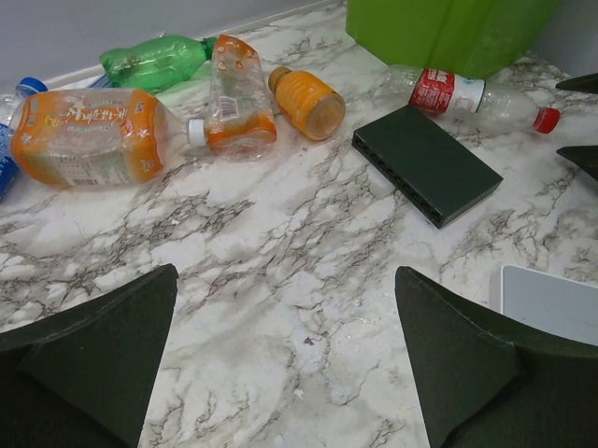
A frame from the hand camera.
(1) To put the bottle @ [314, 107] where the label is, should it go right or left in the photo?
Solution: right
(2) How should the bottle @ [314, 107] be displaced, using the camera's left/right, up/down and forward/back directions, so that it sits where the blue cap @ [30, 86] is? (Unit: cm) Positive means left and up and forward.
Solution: [35.6, 3.5, 2.1]
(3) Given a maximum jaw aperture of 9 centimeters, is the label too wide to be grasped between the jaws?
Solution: No
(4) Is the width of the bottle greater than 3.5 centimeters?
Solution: Yes
